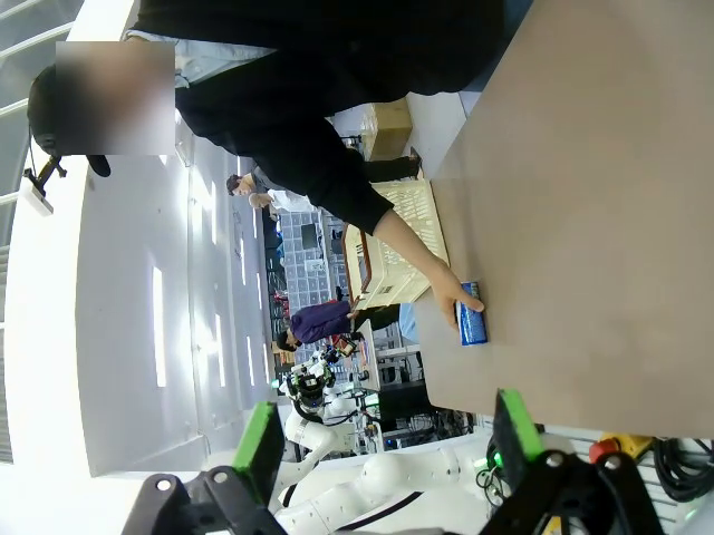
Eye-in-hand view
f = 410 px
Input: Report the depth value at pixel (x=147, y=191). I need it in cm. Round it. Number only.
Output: 317
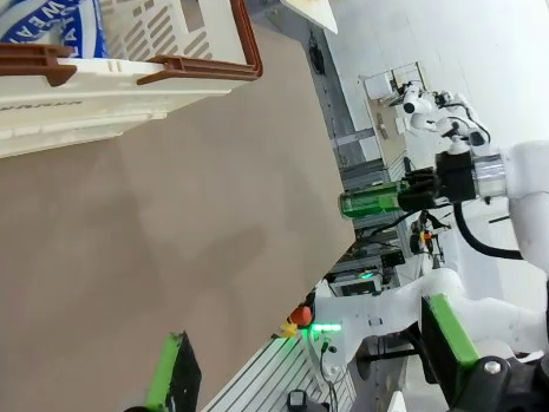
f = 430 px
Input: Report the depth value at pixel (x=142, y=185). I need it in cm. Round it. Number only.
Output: 51
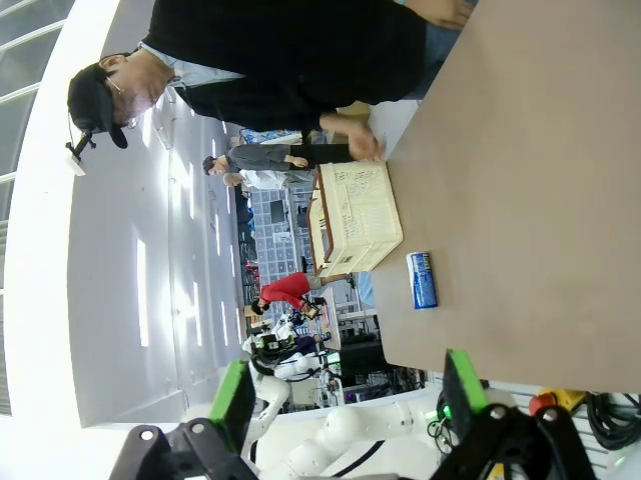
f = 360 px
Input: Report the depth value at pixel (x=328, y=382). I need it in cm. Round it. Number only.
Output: 301
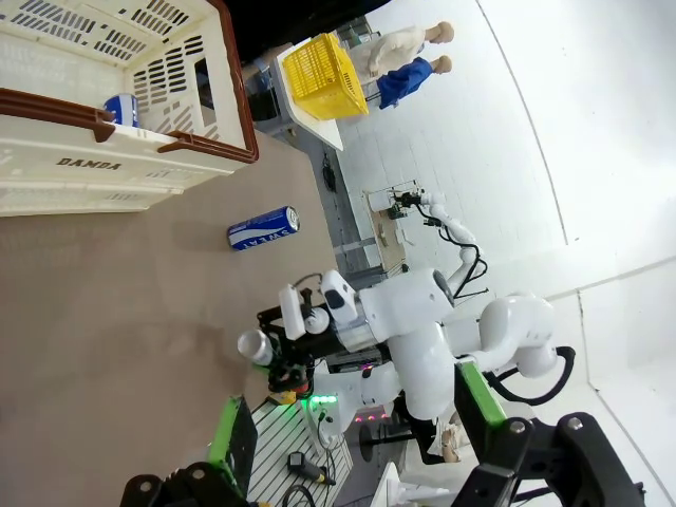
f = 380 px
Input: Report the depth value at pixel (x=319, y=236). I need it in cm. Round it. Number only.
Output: 125
